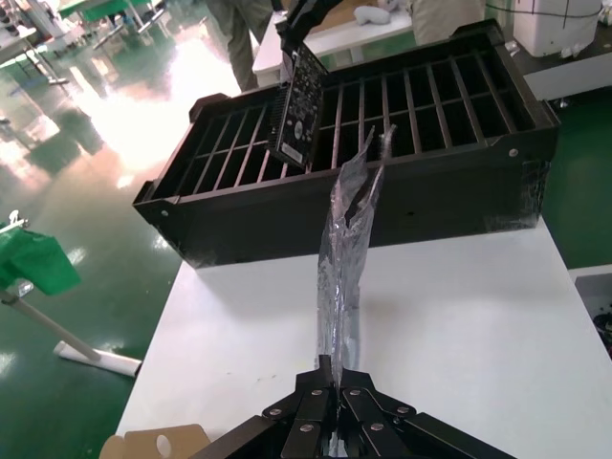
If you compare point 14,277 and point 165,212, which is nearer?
point 165,212

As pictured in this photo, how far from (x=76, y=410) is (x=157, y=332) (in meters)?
1.144

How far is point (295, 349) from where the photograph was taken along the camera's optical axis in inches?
19.98

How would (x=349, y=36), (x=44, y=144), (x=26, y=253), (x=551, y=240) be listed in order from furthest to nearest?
(x=44, y=144), (x=349, y=36), (x=26, y=253), (x=551, y=240)

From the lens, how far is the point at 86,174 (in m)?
2.918

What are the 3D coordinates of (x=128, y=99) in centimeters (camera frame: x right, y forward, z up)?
(-181.1, 384.5, 132.0)

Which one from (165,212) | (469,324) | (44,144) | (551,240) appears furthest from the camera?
(44,144)

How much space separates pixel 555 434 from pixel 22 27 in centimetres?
660.3

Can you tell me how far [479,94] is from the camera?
1.812 feet

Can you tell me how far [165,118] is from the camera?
3240 millimetres

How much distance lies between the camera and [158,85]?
390.1 centimetres

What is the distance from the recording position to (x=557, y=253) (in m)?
0.482

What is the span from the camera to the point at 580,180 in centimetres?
145.2

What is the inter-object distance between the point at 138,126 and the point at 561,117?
3110 millimetres

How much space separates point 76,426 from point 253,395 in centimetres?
128.0

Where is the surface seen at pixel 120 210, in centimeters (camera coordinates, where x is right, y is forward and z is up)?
(-118.0, 239.5, 10.9)

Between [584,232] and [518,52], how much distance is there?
0.920 metres

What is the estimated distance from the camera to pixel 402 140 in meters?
0.588

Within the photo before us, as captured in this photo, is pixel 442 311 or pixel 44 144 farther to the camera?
pixel 44 144

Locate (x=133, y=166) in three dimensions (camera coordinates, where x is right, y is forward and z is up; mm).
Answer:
(-1267, 2772, 452)

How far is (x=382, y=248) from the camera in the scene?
570 millimetres

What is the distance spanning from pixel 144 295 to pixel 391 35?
1.511 meters

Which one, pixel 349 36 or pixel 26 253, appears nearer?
pixel 26 253
